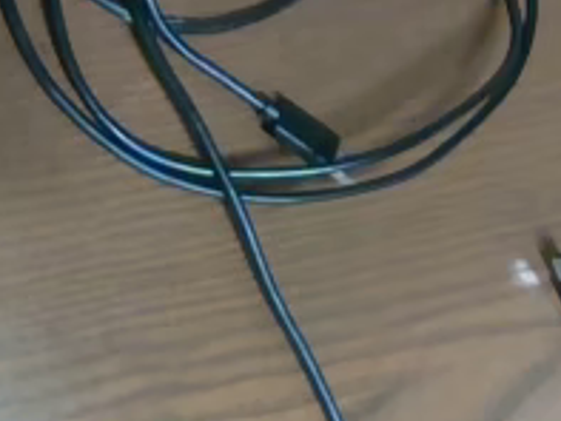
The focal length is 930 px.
Check whether the distance from the camera to the spot at [277, 408] exceeds 0.26 meters.
yes

From where this photo was taken, how far away is the spot at [95, 325]? Use a full sentence.
The distance between the lens and the spot at [95, 325] is 0.300 meters.

Checking: how far is the spot at [542, 294] from the spot at [277, 408]? Use a full sentence.
The spot at [542, 294] and the spot at [277, 408] sit about 0.138 meters from each other.

distance the spot at [394, 388] and the spot at [95, 325]
Use a full sentence.
From the spot at [394, 388] to the spot at [95, 325] it is 0.126 meters.

I'd like the distance from the camera to the spot at [405, 388]. Use a full sentence.
Judging by eye, the spot at [405, 388] is 0.366 meters from the camera.

How far is the spot at [394, 388] from me, looking through this camera? Use a full sentence.
In this image, the depth of the spot at [394, 388] is roughly 0.364 meters.

Estimate the camera's range to the spot at [439, 268]. Use a full sentence.
The depth of the spot at [439, 268] is 0.382 meters.

Need depth of the spot at [542, 294] from the camera. Use a full sentence.
Relative to the camera, the spot at [542, 294] sits at a depth of 0.411 meters.

